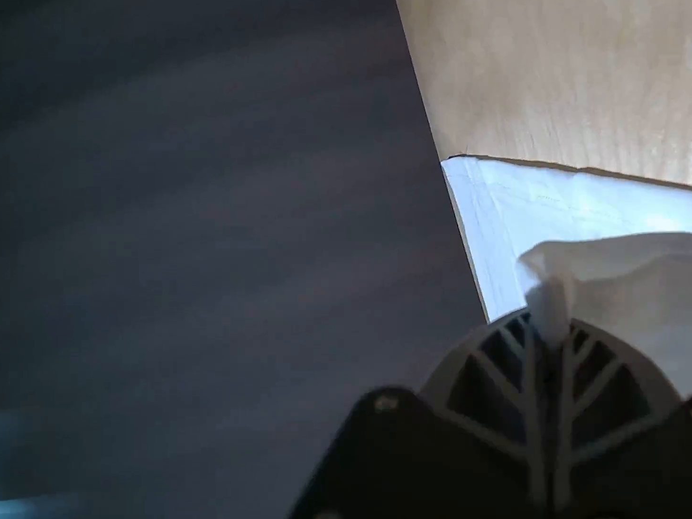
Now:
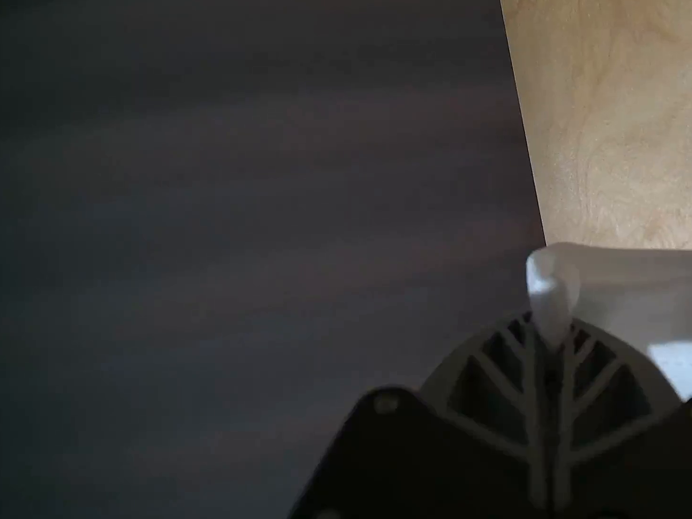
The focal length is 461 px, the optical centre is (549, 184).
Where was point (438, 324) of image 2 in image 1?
[417, 208]
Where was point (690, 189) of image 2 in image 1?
[462, 120]
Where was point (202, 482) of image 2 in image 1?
[249, 335]
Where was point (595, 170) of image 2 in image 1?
[439, 106]
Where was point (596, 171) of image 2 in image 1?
[439, 107]
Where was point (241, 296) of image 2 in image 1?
[266, 196]
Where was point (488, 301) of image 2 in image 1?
hidden
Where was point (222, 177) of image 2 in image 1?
[241, 108]
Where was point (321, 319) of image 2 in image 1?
[328, 209]
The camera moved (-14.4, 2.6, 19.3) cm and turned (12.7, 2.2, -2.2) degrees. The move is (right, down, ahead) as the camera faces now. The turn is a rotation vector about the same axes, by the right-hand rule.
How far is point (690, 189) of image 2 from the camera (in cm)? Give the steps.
Same point in image 1: (462, 120)
Lens distortion: small
With the camera's turn undone = (462, 120) rotated by (-12.7, -2.2, 2.2) degrees = (445, 219)
Disparity in x = 445 − 690 = -245 px
Pixels from centre = 445 − 549 = -104 px
Depth = (focal length × move right − pixels from centre × move ahead) / disparity = (461 × (-14.4) − (-104) × 19.3) / (-245) = (-6638.4 − (-2007.2)) / (-245) = -4631.2 / (-245) = 18.9 cm
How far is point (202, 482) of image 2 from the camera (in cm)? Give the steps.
Same point in image 1: (249, 335)
Lens distortion: too large to triangulate
Depth ≈ 56.0 cm
